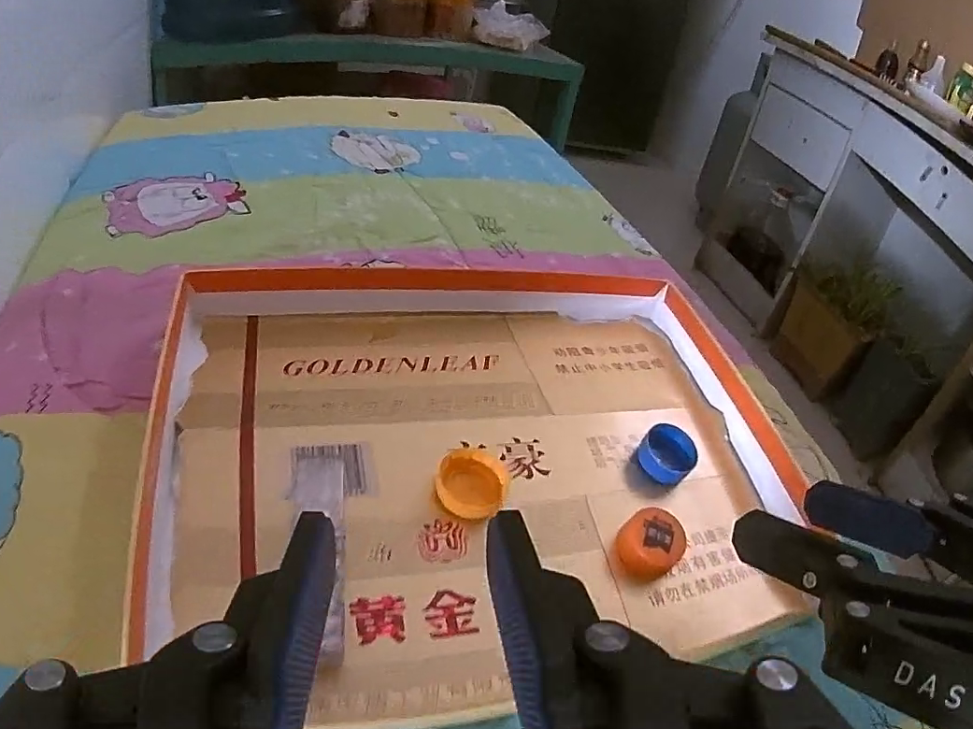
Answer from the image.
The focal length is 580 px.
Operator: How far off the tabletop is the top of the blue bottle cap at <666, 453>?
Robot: Roughly 0.6in.
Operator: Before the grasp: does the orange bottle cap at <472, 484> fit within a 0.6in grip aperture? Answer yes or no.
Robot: No.
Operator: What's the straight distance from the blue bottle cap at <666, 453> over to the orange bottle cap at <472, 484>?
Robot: Roughly 4.2in.
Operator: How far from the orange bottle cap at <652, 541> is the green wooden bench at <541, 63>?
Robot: Roughly 39.3in.
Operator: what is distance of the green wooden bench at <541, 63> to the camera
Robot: Roughly 37.5in.
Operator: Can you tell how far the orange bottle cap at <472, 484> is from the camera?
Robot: Roughly 9.4in.
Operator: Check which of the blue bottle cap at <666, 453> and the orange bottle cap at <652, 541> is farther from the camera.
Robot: The blue bottle cap.
